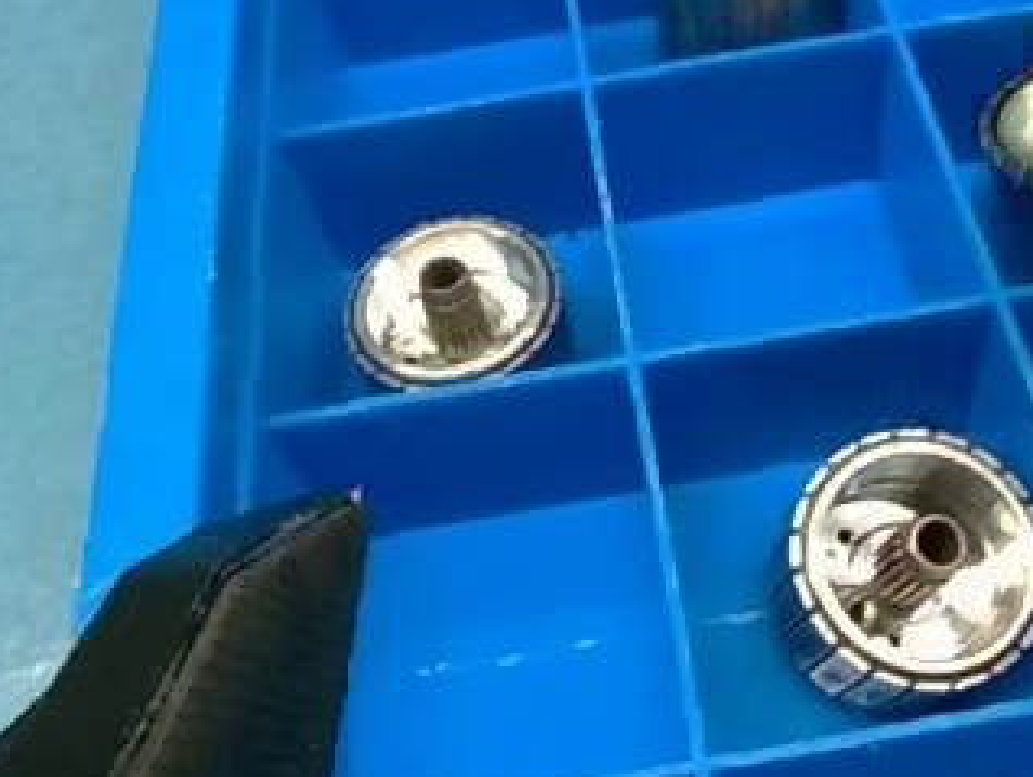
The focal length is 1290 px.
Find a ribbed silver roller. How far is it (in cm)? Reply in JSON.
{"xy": [914, 590], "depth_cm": 17.1}
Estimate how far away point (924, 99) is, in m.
0.202
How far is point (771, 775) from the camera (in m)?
0.152
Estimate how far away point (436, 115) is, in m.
0.206
